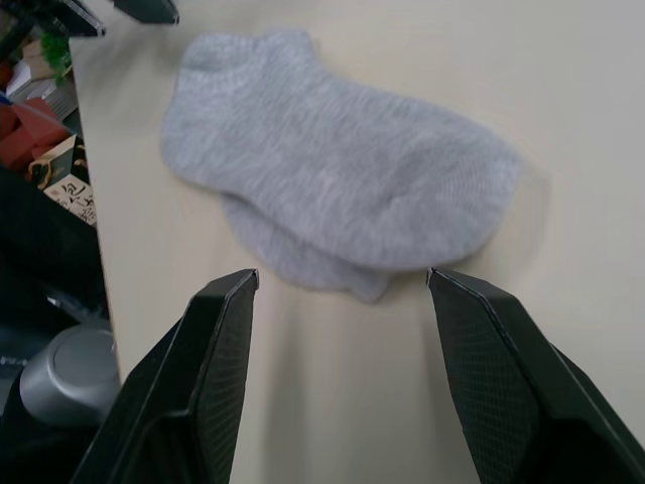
the depth at the point at (517, 189)?
5.2 inches

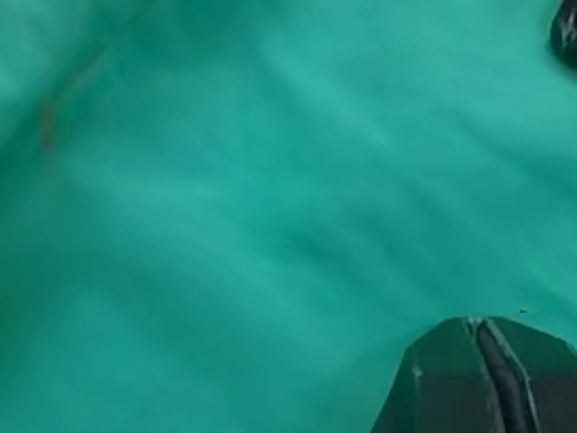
the depth at the point at (427, 239)?
4.0 inches

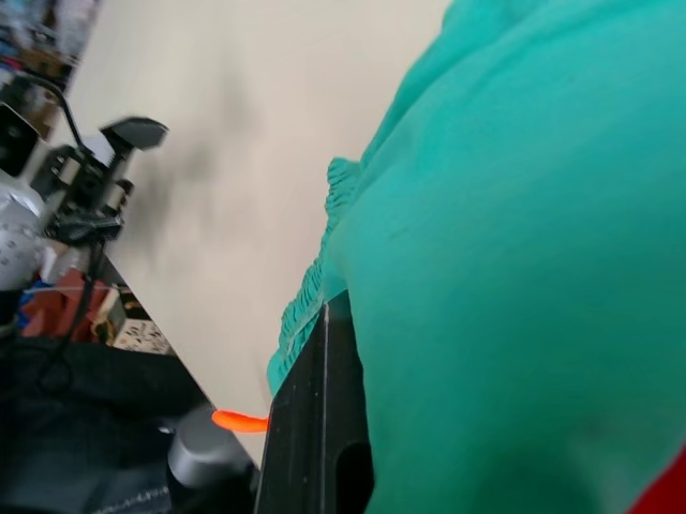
the depth at the point at (181, 236)?
15.0 inches

